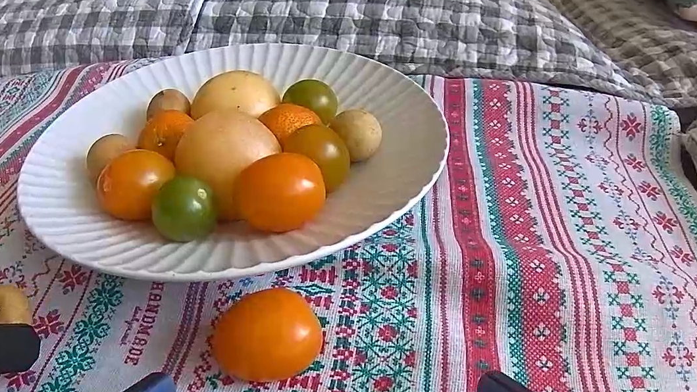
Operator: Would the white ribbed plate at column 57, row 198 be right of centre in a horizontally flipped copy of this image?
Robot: Yes.
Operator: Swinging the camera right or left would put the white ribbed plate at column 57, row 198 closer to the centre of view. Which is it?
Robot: Left.
